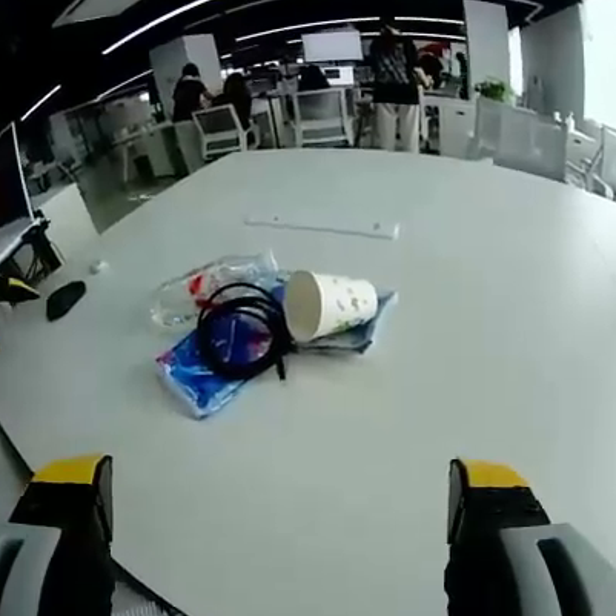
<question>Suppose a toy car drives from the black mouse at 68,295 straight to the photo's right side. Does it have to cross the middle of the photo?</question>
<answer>yes</answer>
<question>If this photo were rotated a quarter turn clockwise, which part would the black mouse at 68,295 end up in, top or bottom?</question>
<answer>top</answer>
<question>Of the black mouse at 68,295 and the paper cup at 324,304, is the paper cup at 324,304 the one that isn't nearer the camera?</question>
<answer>no</answer>
